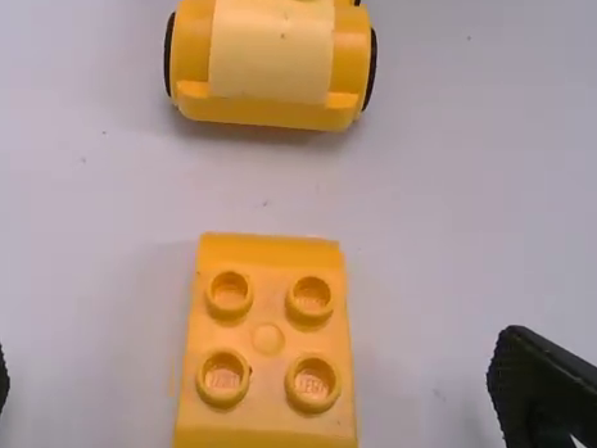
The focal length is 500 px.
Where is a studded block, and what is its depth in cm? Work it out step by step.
Position in the image: (266, 356)
Edges: (184, 355), (352, 355)
Span in pixels = 352 - 184 = 168 px
True span: about 3.1 cm
Depth = focal length * true span / span in pixels = 500 * 3.1 / 168 = 9.2 cm
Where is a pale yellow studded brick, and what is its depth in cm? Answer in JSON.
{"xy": [274, 18], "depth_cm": 13.1}
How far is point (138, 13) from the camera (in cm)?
19.3
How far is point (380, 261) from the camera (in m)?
0.131
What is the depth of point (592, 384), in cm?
6.9
